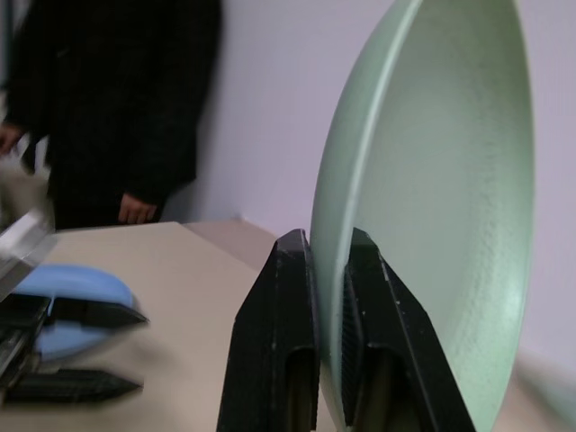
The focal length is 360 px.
the green plate @ (433,180) camera depth (millimetres) ... 160
less depth (the person @ (117,99) vs the point at (429,335)) ... point at (429,335)
nearer to lens (the point at (36,16) / the point at (503,99)) ... point at (503,99)
camera-to-point at (179,108) distance (millimetres) ... 874
further back: the point at (275,283) or the point at (195,169) ... point at (195,169)
